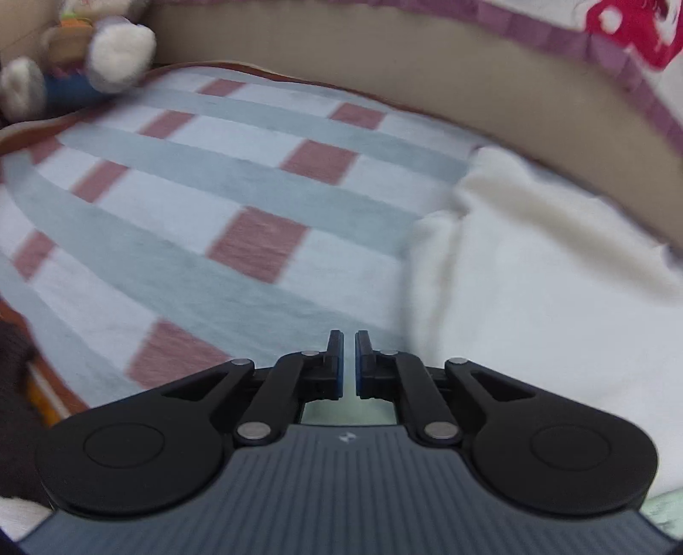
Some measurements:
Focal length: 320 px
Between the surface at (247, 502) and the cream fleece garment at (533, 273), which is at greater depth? I'd go with the cream fleece garment at (533, 273).
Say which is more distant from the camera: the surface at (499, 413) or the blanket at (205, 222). I think the blanket at (205, 222).
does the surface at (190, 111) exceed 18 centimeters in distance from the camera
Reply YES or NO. YES.
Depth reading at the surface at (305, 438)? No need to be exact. Around 6 centimeters.
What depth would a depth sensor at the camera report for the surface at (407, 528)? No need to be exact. Close to 4 centimeters.
